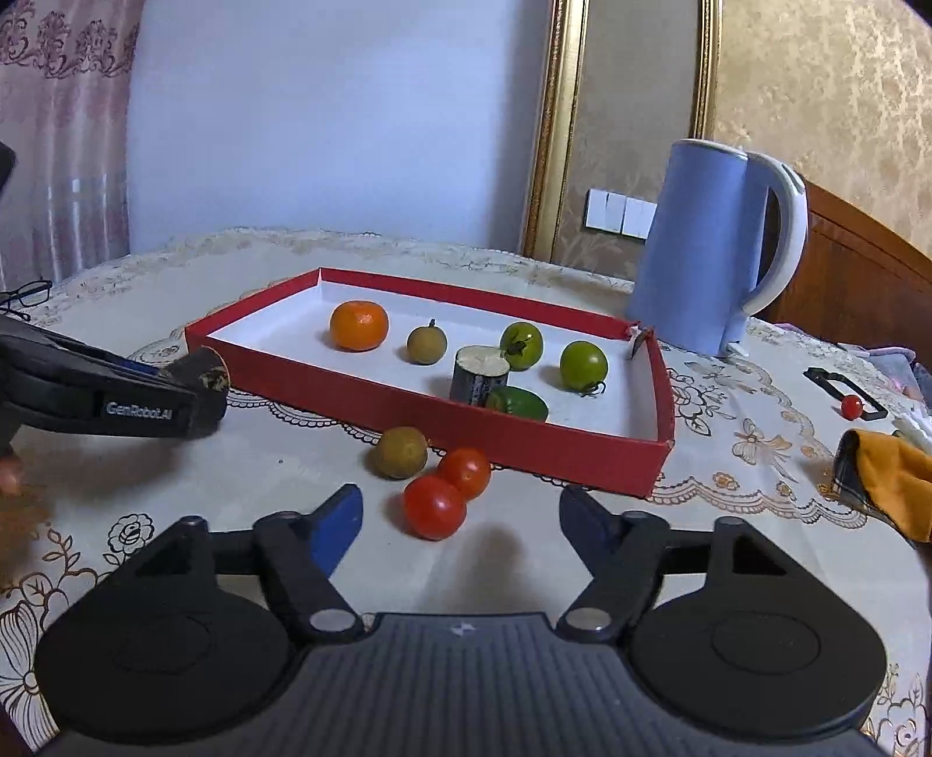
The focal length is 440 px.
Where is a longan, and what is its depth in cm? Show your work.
Pixel: (400, 450)
Endpoints: (373, 453), (427, 453)
Size in pixels = 427 - 373 = 54 px
Physical size ≈ 2.6 cm
Depth = focal length × physical size / size in pixels = 440 × 2.6 / 54 = 21.2 cm
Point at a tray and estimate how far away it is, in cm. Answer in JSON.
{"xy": [582, 460], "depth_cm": 20.9}
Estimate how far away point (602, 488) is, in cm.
21.8
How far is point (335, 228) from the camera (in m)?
1.026
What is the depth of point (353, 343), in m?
0.315
